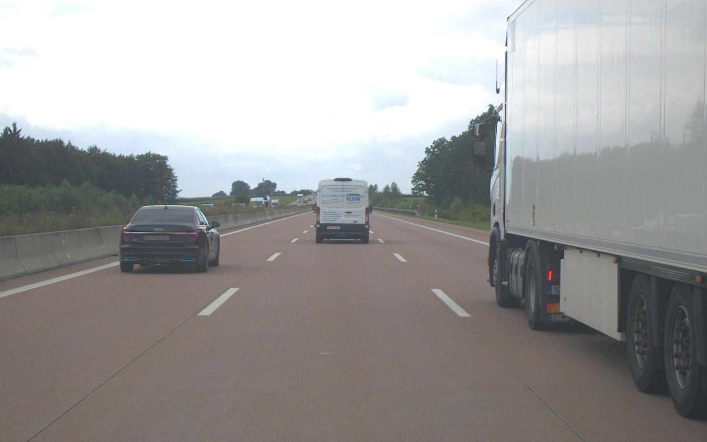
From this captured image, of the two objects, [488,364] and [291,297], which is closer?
[488,364]

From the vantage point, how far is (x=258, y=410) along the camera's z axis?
34.3 feet

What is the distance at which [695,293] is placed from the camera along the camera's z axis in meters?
10.1

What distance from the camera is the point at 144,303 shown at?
2116 cm

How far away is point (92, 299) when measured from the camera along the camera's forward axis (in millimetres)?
22025

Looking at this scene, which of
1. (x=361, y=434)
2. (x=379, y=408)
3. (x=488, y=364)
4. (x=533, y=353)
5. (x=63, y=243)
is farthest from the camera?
(x=63, y=243)

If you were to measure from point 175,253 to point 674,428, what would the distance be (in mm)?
18530

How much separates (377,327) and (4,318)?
4838 millimetres

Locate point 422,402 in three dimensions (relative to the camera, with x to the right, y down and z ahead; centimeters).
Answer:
(53, 139, 1097)

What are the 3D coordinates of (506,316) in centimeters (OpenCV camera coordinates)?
(205, 127, 1916)

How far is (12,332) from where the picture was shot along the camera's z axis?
54.0 ft

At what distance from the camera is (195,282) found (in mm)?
26387

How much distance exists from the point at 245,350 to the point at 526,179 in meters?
5.53

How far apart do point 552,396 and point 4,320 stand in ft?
29.1

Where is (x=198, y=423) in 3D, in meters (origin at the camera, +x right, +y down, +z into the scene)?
(-1.07, 1.39, 9.82)

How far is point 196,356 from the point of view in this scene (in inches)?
554

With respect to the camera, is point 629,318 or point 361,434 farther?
point 629,318

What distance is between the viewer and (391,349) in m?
14.9

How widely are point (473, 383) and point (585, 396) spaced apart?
1.11 meters

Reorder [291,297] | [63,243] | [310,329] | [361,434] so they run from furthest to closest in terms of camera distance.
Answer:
1. [63,243]
2. [291,297]
3. [310,329]
4. [361,434]

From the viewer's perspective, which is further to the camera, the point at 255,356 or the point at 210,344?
the point at 210,344

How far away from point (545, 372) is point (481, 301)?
911 cm

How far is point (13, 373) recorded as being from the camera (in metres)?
12.6
